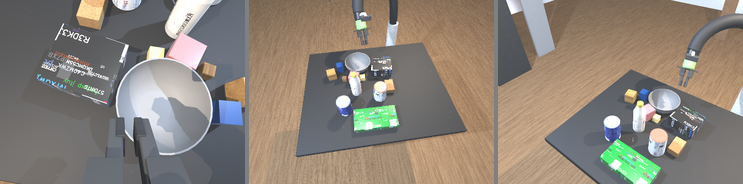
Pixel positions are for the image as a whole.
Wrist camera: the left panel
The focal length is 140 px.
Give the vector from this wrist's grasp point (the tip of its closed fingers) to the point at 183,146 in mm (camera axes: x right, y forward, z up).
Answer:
(96, 90, -55)

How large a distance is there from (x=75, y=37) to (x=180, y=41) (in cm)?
19.7

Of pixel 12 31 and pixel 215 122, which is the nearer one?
pixel 215 122

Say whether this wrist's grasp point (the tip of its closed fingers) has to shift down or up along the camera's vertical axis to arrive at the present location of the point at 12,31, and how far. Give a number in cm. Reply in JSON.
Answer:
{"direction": "up", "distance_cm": 17.6}

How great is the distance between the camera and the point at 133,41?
0.337 meters

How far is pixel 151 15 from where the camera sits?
13.95 inches

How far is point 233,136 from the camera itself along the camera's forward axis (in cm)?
29.9

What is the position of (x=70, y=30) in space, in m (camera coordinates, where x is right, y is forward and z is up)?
(-0.095, 0.264, 0.112)

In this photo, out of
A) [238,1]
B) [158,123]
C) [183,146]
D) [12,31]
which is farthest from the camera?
[238,1]

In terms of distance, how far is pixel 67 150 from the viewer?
28.1 cm

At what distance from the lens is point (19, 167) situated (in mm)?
271

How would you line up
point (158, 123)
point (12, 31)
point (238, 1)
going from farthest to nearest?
point (238, 1) → point (12, 31) → point (158, 123)

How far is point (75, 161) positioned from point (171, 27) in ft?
1.129

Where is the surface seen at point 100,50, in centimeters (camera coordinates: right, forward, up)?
(-4.0, 25.8, 7.4)

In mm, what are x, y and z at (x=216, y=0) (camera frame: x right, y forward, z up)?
(227, 349, 221)

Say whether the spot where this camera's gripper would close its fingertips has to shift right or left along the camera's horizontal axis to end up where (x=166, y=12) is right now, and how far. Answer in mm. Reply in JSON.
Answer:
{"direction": "right", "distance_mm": 103}

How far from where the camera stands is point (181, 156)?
287mm

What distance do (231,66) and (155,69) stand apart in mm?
191

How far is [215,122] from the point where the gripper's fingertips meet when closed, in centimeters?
19.6

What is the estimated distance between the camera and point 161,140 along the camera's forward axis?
0.269 metres

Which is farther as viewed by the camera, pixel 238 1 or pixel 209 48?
pixel 238 1

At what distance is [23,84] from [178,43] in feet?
1.079

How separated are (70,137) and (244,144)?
355mm

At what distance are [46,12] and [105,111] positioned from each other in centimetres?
27.5

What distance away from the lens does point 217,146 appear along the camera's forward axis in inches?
11.57

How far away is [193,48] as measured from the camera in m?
0.275
